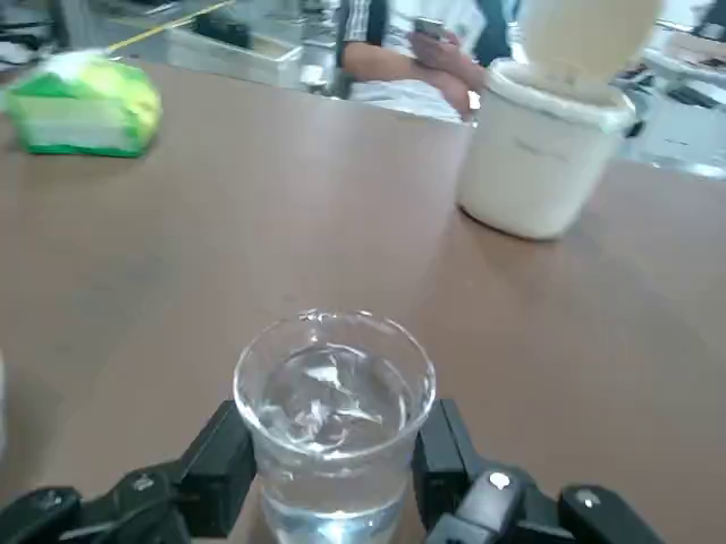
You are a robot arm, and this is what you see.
distance camera the spot at (x=53, y=508)
[centimetres]
Answer:
8.7 centimetres.
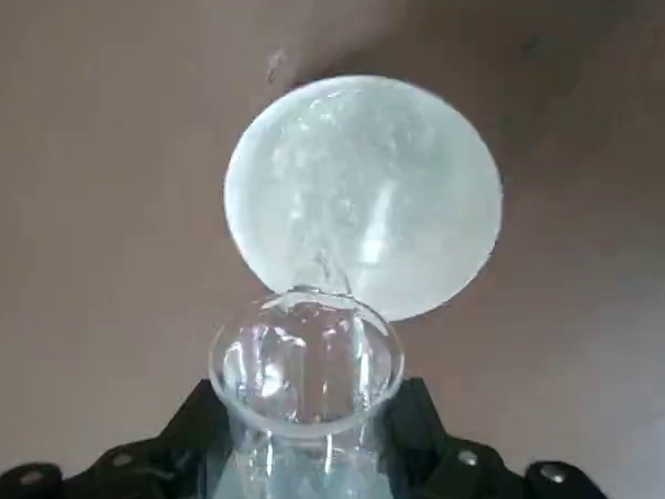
distance camera the white bowl seen at (x=365, y=193)
[centimetres]
Answer:
19.0 centimetres.
